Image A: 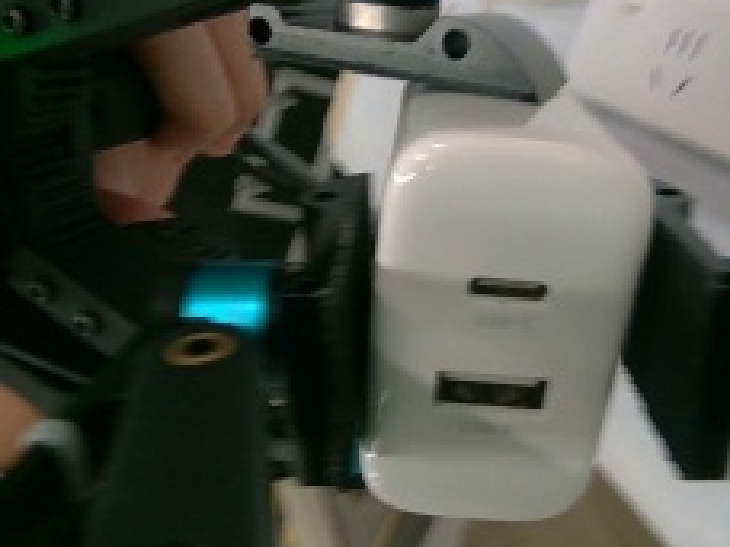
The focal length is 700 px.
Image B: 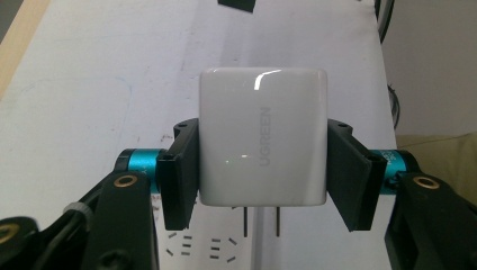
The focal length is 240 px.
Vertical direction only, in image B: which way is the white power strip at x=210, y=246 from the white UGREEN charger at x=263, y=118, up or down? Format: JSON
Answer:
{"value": "down"}
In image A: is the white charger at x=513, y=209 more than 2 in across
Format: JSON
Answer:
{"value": false}
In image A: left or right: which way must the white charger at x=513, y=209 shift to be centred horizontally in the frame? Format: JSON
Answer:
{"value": "left"}
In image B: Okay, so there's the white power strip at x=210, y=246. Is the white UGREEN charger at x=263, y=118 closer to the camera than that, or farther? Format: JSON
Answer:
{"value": "closer"}
